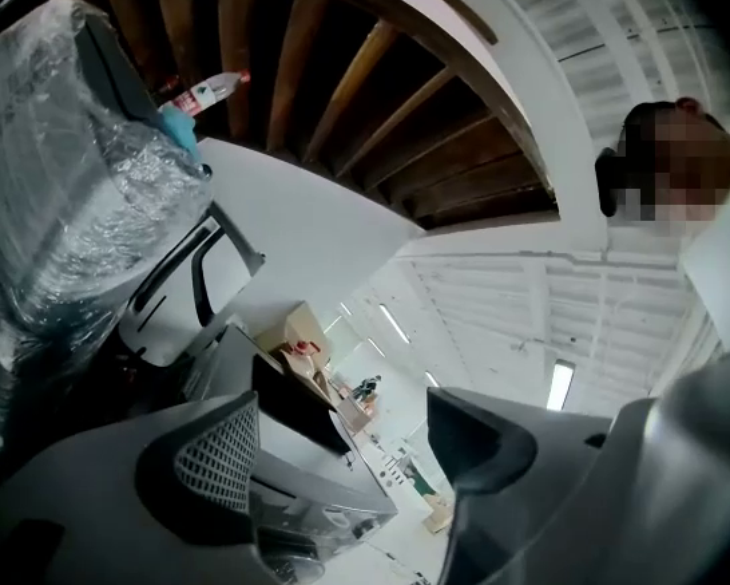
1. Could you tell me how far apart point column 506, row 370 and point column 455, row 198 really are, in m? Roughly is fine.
About 2.70 meters.
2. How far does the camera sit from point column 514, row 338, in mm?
Point column 514, row 338 sits about 2038 millimeters away.
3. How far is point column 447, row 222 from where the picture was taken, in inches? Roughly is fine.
Around 70 inches.
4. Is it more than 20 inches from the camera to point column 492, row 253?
yes
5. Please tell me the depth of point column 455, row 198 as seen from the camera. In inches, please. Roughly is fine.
Depth: 54 inches.
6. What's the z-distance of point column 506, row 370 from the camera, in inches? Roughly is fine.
104 inches.
